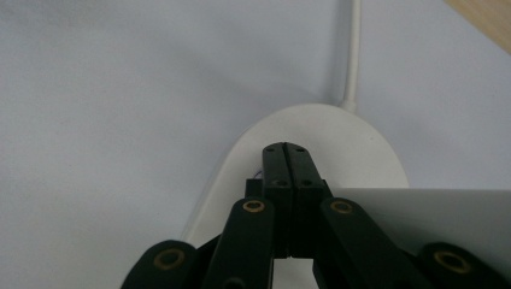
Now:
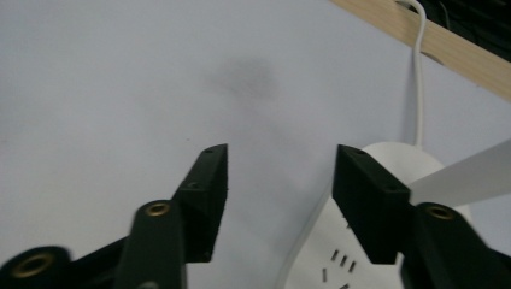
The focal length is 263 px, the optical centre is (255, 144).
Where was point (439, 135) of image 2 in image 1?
[378, 79]
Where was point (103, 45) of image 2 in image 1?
out of view
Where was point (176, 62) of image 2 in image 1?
out of view
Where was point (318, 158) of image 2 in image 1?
[193, 137]
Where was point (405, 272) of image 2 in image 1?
on the gripper
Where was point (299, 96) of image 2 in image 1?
[157, 23]
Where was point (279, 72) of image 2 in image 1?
out of view
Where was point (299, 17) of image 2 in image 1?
out of view
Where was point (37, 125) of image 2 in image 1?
out of view
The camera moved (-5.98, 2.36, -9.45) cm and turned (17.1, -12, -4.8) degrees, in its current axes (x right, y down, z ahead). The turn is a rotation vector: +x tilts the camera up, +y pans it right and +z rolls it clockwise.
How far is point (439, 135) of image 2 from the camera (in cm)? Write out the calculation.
Match in image 1: (378, 79)
Lens distortion: small
With the camera's turn undone = (378, 79) rotated by (-17.1, 12, 4.8) degrees = (452, 170)
Parallax in y = 170 - 135 = 35 px
Pixels from centre = 170 - 144 = 26 px
Depth = (focal length * move down - pixels from centre * move ahead) / parallax = (263 * 2.36 - 26 * (-9.45)) / 35 = (620.68 - (-245.7)) / 35 = 866.38 / 35 = 24.8 cm
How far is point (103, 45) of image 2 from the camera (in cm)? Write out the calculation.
Match in image 1: out of view, so can't triangulate
Estimated depth ~ 26.1 cm
